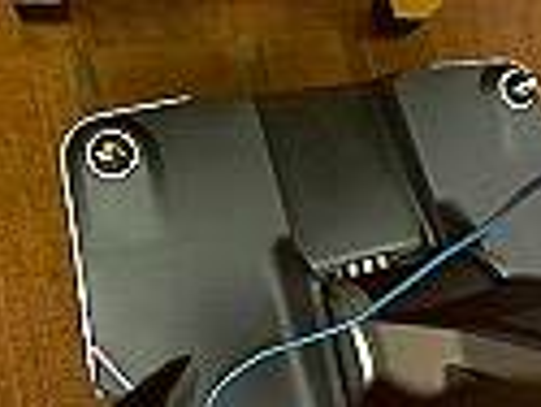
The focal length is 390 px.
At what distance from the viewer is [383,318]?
33.1 cm

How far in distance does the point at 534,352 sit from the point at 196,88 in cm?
66.5

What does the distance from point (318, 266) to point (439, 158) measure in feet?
0.70

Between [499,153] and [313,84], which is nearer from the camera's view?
[499,153]

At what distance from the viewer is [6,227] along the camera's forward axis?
63.2cm

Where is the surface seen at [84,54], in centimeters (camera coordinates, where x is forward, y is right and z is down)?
(69.8, -34.0, -27.3)

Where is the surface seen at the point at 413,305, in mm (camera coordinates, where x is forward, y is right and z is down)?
(345, 122, 88)

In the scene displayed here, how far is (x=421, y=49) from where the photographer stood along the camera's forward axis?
889 mm

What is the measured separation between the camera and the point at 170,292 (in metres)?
0.40

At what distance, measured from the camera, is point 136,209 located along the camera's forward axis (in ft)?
1.36

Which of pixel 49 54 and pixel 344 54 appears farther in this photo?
pixel 344 54

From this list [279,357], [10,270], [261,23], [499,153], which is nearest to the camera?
[279,357]

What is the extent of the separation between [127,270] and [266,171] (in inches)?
7.37

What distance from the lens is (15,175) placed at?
0.64 m

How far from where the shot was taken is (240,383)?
1.265 feet

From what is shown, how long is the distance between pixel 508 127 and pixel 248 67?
46.3cm

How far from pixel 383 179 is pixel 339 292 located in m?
0.19

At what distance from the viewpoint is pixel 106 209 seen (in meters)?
0.41

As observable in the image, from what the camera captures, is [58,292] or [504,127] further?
[58,292]

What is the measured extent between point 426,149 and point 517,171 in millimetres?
133

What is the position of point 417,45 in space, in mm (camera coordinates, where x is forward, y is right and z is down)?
(888, 325, -351)

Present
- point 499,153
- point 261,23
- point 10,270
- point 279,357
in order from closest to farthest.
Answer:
1. point 279,357
2. point 499,153
3. point 10,270
4. point 261,23

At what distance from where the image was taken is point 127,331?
38.5 centimetres
